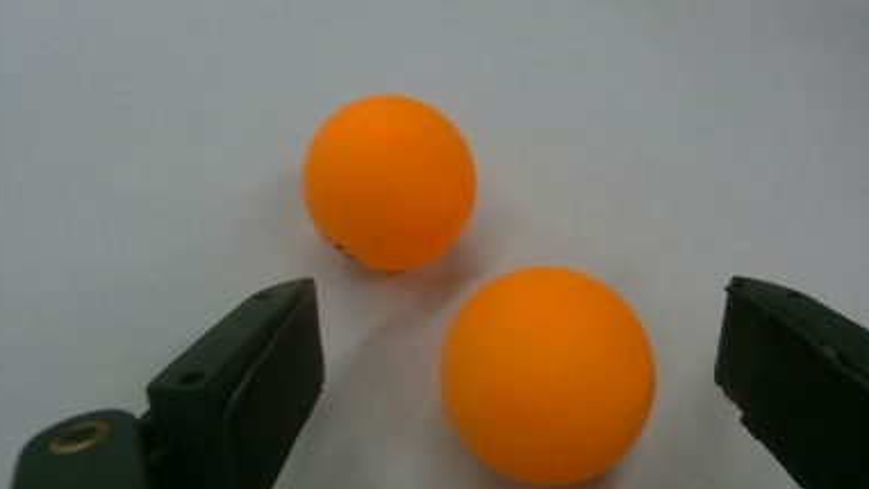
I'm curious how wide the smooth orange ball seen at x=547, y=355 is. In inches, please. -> 1.5 in wide.
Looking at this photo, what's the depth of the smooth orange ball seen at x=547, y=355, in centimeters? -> The camera is 8.0 cm from the smooth orange ball seen at x=547, y=355.
